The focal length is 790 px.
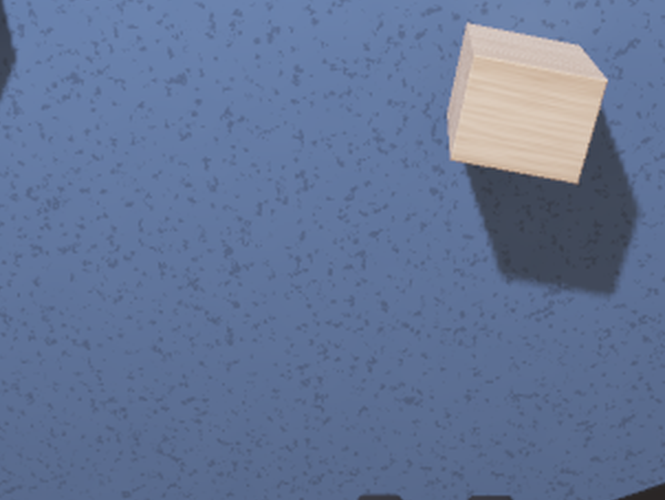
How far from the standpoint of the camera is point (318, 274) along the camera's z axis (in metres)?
0.295

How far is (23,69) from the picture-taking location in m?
0.272

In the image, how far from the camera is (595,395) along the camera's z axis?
0.306m

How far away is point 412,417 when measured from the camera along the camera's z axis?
319mm

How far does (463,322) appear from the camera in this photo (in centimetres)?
29.7

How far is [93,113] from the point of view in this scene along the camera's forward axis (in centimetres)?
27.6

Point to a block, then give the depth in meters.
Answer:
[522,104], 0.211 meters

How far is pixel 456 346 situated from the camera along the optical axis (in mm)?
303

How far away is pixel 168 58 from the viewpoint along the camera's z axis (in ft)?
0.867
